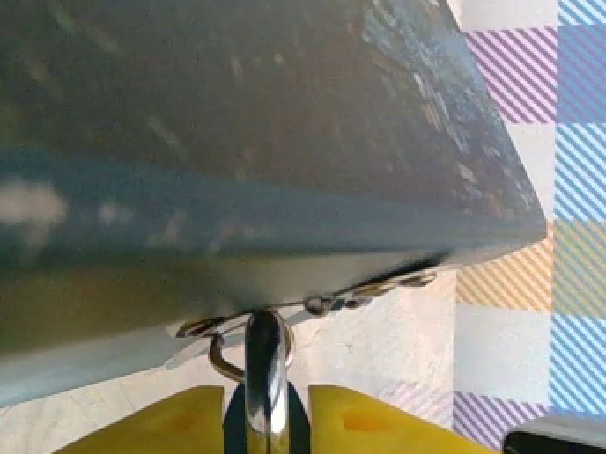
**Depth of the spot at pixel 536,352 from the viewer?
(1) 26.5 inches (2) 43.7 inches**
1

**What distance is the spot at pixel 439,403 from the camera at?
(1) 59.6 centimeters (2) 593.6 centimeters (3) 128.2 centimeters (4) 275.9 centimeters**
1

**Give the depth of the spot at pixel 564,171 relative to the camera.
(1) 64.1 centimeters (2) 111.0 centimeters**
1

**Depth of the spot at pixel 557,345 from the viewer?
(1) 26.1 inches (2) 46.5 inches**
1

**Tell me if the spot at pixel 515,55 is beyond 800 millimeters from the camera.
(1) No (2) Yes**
1

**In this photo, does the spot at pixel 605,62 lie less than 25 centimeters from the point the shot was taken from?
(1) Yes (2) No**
2

